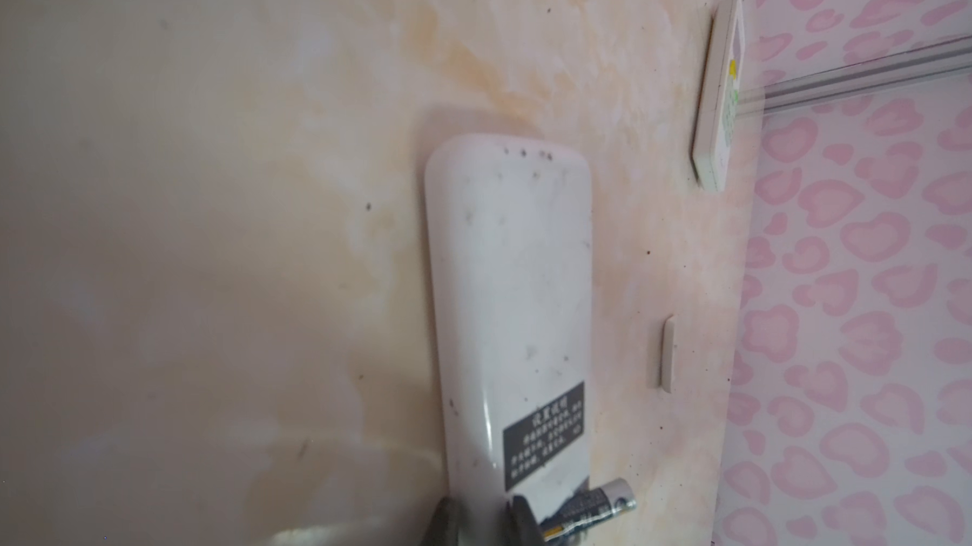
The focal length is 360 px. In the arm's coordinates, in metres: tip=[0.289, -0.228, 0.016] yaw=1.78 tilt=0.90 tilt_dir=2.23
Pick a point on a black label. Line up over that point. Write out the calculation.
Black label: at (545, 431)
Going straight down, the gripper lands at: (475, 520)
Error right in the image ≈ 0.018 m
Error up in the image ≈ 0.020 m
Image right, in the arm's axes = (cos(yaw), sin(yaw)) = (cos(1.78), sin(1.78)) = (-0.208, 0.978)
Image up, in the arm's axes = (-sin(yaw), cos(yaw)) = (-0.978, -0.208)
Move = error right × image right + error up × image up = 0.018 × (-0.208, 0.978) + 0.020 × (-0.978, -0.208) = (-0.023, 0.013) m
New position = tip + move = (0.289, -0.228) + (-0.023, 0.013) = (0.266, -0.215) m
Length of the move = √((-0.023)² + 0.013²) = 0.026 m
Lined up before the move (within 0.02 m)? 0.026 ≥ 0.02, so no
